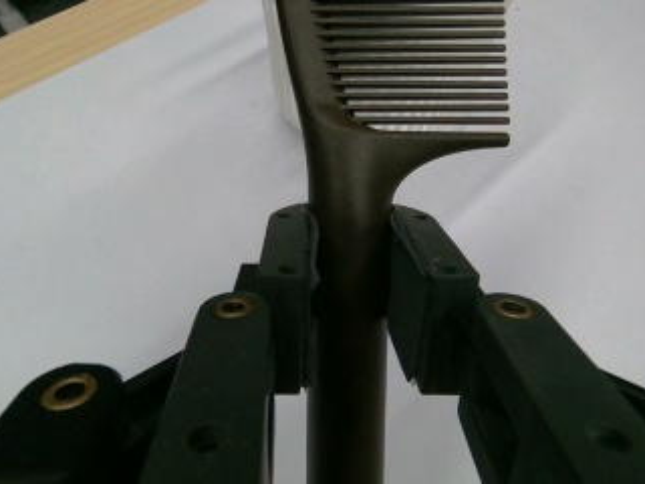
What's the distance to pixel (x=319, y=132) from the camera position? Reply in plain English.
Answer: The distance between the lens and pixel (x=319, y=132) is 9.8 centimetres.
What's the distance to pixel (x=271, y=107) from the camera position? Reply in plain English.
Answer: The distance between the lens and pixel (x=271, y=107) is 26.6 centimetres.
What's the distance to pixel (x=105, y=63) from the camera position? Reply in plain English.
Answer: The distance between the lens and pixel (x=105, y=63) is 28.7 centimetres.
What's the distance to pixel (x=390, y=53) from the camera position? Reply in plain English.
Answer: The distance between the lens and pixel (x=390, y=53) is 10.0 centimetres.
What's the distance to pixel (x=381, y=115) from the camera position? Reply in plain English.
Answer: The distance between the lens and pixel (x=381, y=115) is 10.1 centimetres.
What's the distance to pixel (x=329, y=281) from the camera position? Reply in plain English.
Answer: The distance between the lens and pixel (x=329, y=281) is 10.0 centimetres.
Pixel (x=271, y=107) from pixel (x=381, y=115), distance? Reply in plain English.
Answer: The distance of pixel (x=271, y=107) from pixel (x=381, y=115) is about 17.9 centimetres.
